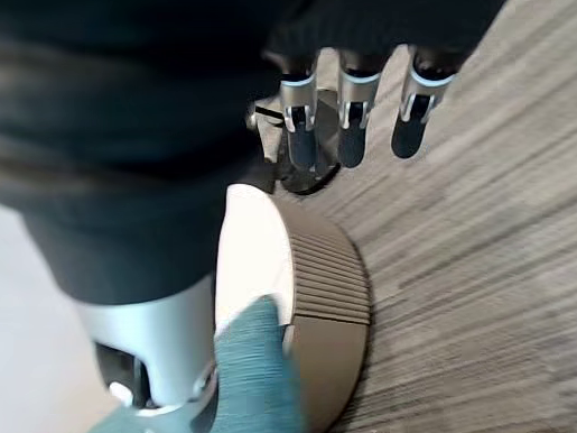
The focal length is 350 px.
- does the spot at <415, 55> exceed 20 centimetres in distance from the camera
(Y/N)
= N
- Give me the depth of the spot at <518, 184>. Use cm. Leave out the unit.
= 62.8
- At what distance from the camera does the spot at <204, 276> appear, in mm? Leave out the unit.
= 83
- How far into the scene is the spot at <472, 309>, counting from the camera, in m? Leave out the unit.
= 0.623
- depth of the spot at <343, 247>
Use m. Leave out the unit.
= 0.820
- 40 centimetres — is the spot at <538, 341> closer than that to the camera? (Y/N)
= N
